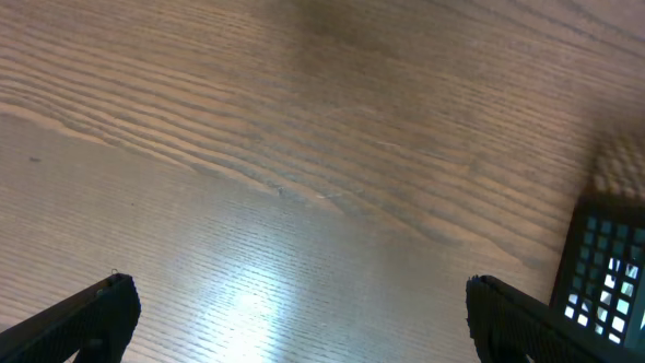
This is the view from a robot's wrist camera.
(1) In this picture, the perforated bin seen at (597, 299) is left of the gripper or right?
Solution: Should be right.
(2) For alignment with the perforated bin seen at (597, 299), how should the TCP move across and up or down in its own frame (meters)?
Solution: Move the gripper 0.234 meters right and 0.139 meters down.
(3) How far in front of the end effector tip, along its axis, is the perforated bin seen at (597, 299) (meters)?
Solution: Something like 0.131 meters.
